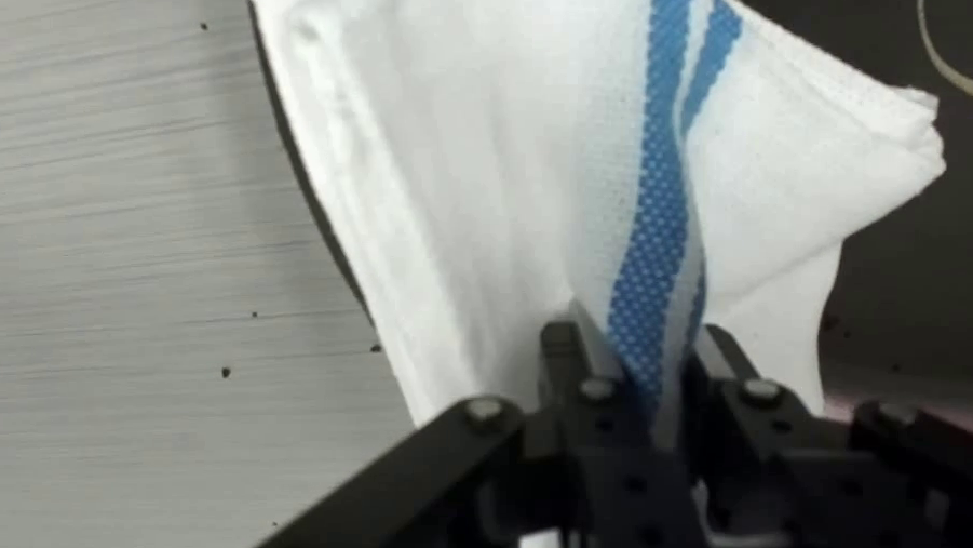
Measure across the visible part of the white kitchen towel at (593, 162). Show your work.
Physical size ~ 13.3 cm
Opposite edges: (307, 172), (940, 150)
Size in the image = sqrt((940 - 307)**2 + (172 - 150)**2) = 633 px
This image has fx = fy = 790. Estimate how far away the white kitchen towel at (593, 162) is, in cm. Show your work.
Distance from the camera = focal length * physical size / size in the image = 790 * 13.3 / 633 = 16.6 cm
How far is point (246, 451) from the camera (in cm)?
29.9
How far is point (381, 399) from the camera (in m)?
0.27
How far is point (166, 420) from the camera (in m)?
0.30
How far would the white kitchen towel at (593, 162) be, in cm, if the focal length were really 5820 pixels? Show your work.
Distance from the camera = focal length * physical size / size in the image = 5820 * 13.3 / 633 = 122.3 cm
